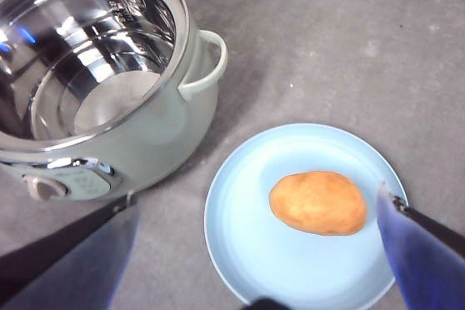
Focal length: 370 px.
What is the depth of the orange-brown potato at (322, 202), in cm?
33.9
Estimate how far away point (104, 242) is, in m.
0.085
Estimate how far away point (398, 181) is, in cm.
37.0
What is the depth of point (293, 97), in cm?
46.3
